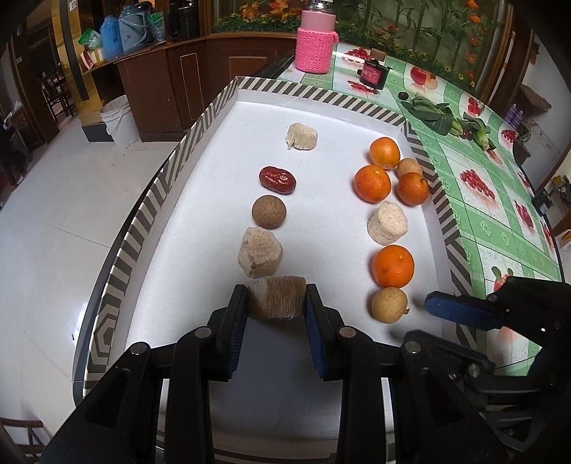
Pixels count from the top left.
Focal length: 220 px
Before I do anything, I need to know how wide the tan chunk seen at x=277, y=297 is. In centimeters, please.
2.7 centimeters.
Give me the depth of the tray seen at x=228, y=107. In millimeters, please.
220 millimeters.
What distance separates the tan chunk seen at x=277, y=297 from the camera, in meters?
0.104 meters.
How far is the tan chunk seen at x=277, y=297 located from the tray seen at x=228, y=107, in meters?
0.218 meters.
